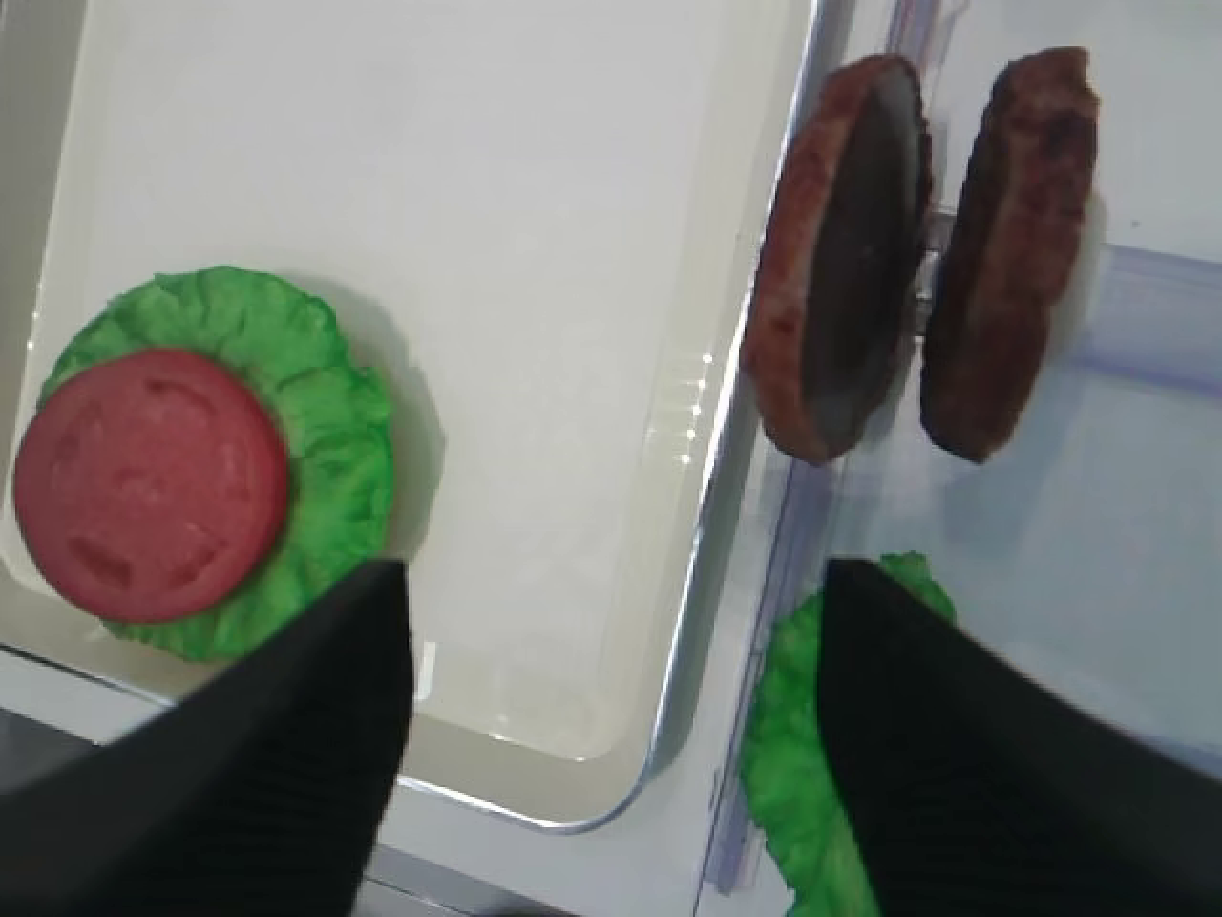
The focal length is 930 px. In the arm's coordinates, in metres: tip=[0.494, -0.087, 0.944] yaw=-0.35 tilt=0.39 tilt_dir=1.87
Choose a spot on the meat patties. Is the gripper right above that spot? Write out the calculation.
Meat patties: pixel (997, 272)
Spot straight below the gripper: (738, 478)
Gap right in the image ≈ 0.056 m
Gap up in the image ≈ 0.051 m
Image right, in the arm's axes = (cos(yaw), sin(yaw)) = (cos(-0.35), sin(-0.35)) = (0.939, -0.343)
Image up, in the arm's axes = (-sin(yaw), cos(yaw)) = (0.343, 0.939)
Move = gap right · image right + gap up · image up = 0.056 · (0.939, -0.343) + 0.051 · (0.343, 0.939) = (0.070, 0.029) m
Goal = tip + move = (0.494, -0.087) + (0.070, 0.029) = (0.564, -0.058) m
Length of the move = √(0.070² + 0.029²) = 0.076 m
Lined up (within 0.02 m)? 0.076 ≥ 0.02, so no
